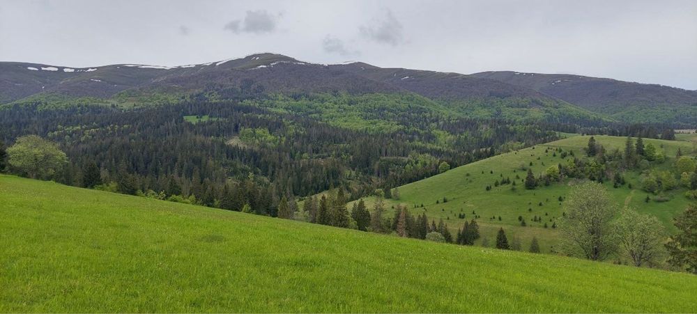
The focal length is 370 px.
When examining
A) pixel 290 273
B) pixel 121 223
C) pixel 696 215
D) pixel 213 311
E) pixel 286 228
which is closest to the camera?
pixel 213 311

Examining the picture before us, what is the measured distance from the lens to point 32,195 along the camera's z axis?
32.3 metres

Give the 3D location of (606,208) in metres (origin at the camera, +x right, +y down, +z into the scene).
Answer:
(46.70, 9.33, 67.12)

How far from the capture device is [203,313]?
1069cm

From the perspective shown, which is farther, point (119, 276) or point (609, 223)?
point (609, 223)

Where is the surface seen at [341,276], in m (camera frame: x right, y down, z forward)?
(-0.27, 4.86, 15.04)

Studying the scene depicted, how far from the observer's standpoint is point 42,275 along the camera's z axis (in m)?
12.0

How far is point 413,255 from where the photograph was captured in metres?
20.9

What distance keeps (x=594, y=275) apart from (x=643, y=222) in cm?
6305

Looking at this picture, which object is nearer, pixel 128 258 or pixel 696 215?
pixel 128 258

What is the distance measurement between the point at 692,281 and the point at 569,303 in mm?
15862

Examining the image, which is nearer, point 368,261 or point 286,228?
point 368,261

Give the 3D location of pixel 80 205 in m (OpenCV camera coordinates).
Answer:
(-19.63, 3.57, 27.19)

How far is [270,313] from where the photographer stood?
11.0m

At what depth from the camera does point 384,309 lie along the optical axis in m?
12.1

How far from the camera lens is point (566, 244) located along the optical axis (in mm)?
71938

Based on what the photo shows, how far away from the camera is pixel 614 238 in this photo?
6719 centimetres

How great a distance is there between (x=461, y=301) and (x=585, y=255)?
71316 mm

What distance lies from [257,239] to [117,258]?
700 centimetres

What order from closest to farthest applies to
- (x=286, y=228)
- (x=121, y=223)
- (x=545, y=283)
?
(x=545, y=283) < (x=121, y=223) < (x=286, y=228)

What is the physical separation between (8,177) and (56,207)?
66.8 metres

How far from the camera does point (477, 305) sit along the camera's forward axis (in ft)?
43.2

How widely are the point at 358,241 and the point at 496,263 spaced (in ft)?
26.7
